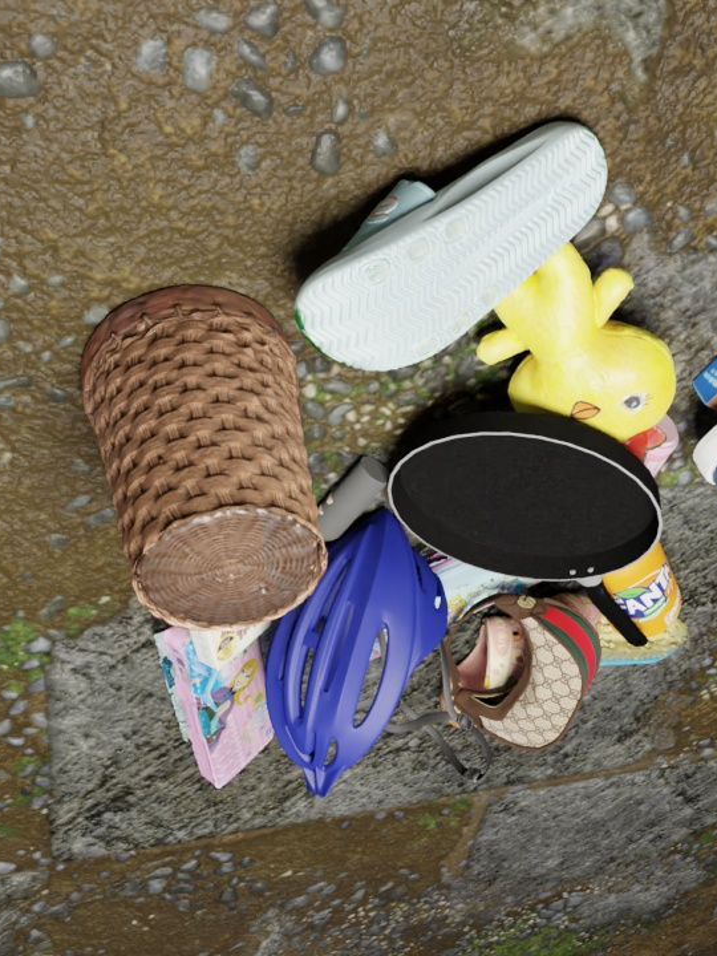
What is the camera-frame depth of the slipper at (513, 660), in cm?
121.2
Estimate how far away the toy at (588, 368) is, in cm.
94.3
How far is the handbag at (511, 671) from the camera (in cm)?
114.1
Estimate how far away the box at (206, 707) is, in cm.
112.5
